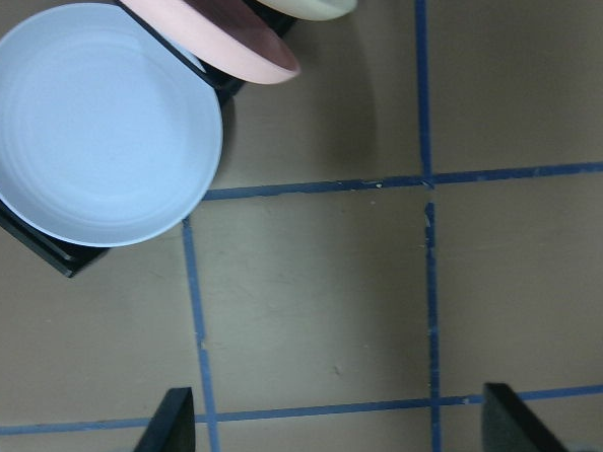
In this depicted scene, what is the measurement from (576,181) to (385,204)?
0.19m

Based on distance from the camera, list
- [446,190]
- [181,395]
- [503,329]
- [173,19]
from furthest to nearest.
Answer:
[503,329] → [446,190] → [173,19] → [181,395]

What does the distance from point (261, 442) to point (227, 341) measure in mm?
123

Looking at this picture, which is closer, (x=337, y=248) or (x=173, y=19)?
(x=173, y=19)

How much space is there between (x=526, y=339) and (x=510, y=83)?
0.852 feet

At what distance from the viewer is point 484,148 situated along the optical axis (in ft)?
1.49

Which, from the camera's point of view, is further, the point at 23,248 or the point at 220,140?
the point at 23,248

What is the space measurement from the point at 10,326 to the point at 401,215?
41.1 centimetres

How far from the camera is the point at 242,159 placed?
45.1 centimetres

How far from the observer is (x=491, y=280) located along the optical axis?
47.9cm

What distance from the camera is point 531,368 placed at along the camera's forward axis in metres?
0.50

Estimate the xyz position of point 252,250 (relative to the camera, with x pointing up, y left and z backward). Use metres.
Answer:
(-0.025, 0.049, -0.467)

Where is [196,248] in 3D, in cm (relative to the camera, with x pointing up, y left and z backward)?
(-2.3, 10.4, -46.6)

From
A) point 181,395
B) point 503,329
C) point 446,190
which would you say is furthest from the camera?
point 503,329

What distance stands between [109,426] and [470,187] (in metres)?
0.45

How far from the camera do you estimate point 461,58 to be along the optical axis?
438mm

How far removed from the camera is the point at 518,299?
48.4 centimetres

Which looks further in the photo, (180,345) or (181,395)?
(180,345)

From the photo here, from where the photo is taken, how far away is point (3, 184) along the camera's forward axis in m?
0.39

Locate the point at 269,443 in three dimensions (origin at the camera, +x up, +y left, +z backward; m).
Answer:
(-0.236, 0.035, -0.509)

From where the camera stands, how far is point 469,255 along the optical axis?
47.4 centimetres

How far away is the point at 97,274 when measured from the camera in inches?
18.43

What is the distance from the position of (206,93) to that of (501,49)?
0.897 feet
